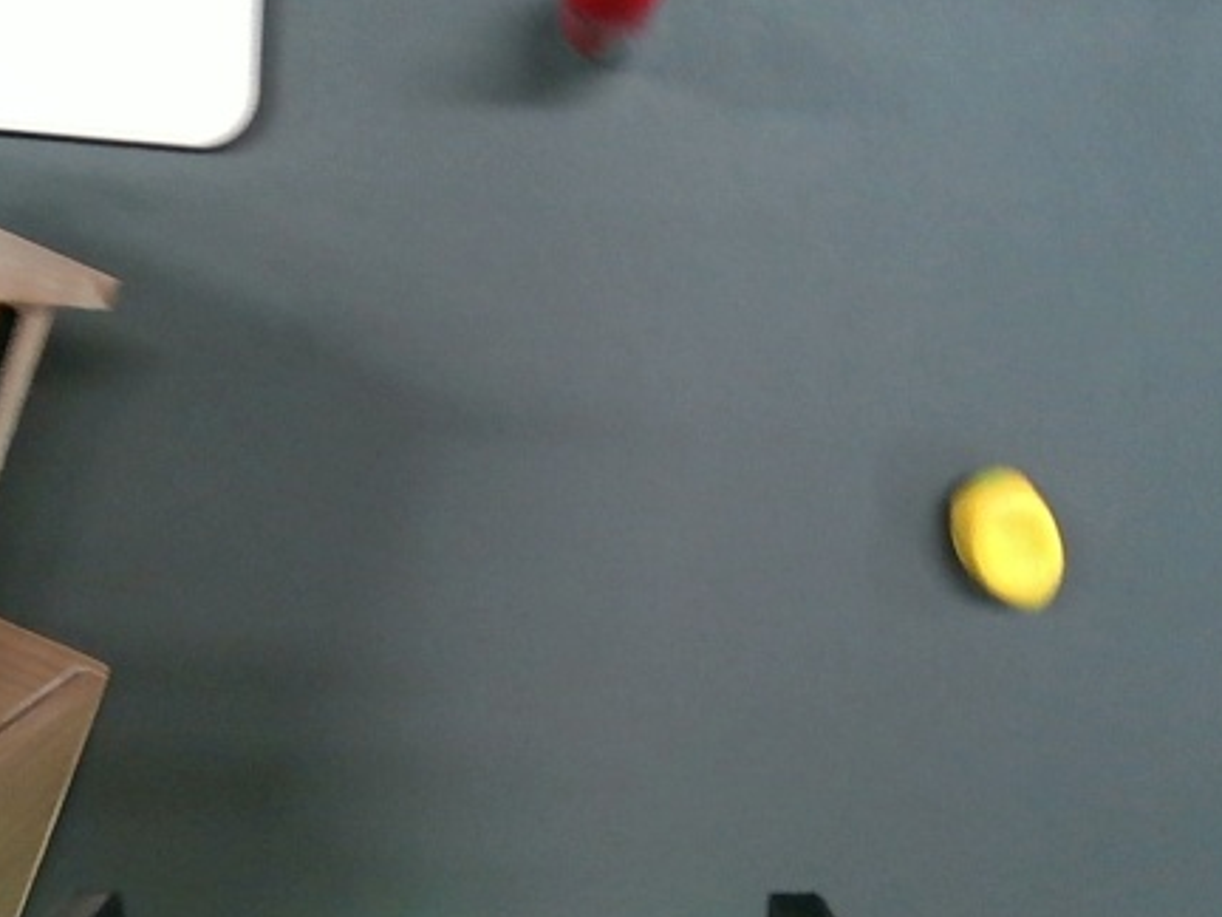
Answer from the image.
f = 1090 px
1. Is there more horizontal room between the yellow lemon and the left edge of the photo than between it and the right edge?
Yes
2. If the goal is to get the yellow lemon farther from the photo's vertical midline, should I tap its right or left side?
Left
